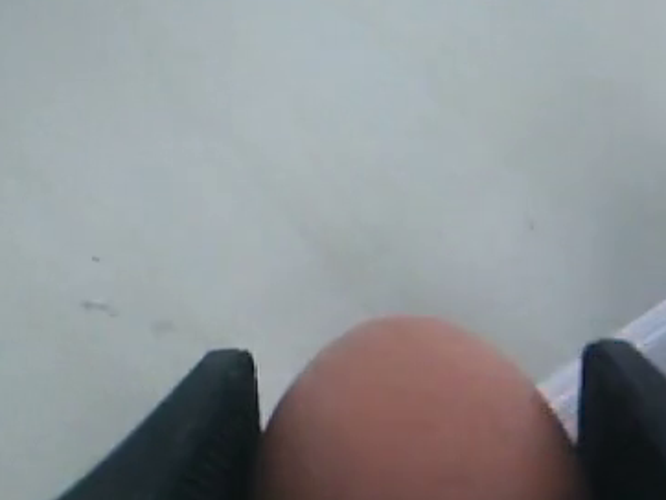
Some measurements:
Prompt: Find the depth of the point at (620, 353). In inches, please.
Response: ~4 in

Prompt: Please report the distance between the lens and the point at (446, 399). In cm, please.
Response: ~10 cm

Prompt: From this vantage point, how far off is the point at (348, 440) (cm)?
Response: ~10 cm

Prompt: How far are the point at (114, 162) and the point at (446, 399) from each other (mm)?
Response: ~260 mm

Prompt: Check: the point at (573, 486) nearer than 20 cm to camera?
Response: yep

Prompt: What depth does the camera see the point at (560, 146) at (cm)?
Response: ~30 cm

